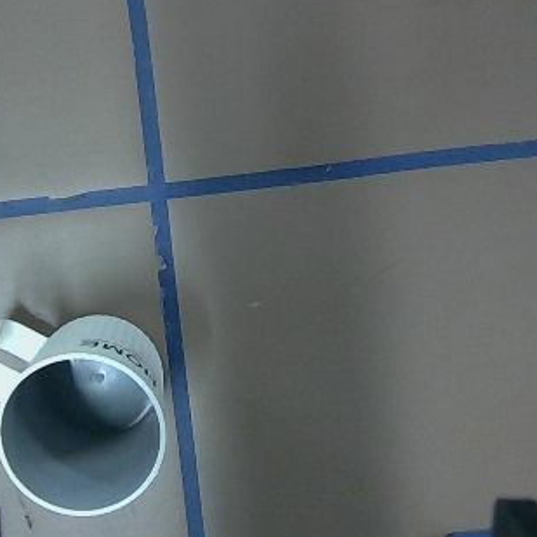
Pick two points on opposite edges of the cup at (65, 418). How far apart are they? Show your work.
Real size: about 10.2 cm
Edges: (62, 326), (69, 514)
Size in the image = sqrt((69 - 62)^2 + (514 - 326)^2) = 188 px
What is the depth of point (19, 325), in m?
0.48
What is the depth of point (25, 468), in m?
0.41
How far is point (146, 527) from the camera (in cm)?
50.0
